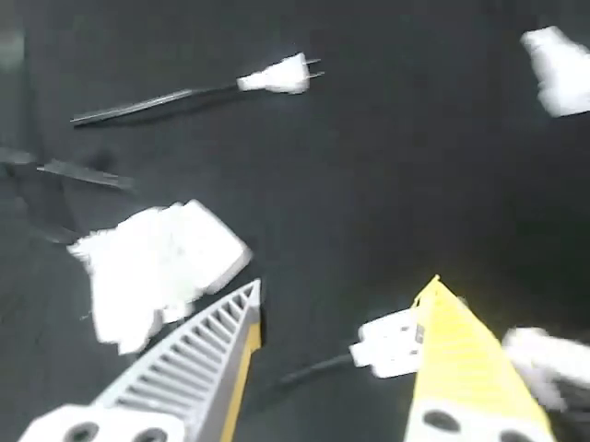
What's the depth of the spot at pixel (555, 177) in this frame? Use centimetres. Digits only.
24.0
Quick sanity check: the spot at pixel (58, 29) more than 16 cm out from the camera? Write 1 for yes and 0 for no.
1
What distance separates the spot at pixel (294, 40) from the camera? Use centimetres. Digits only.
28.0
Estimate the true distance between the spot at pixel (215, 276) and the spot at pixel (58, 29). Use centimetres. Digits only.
21.9
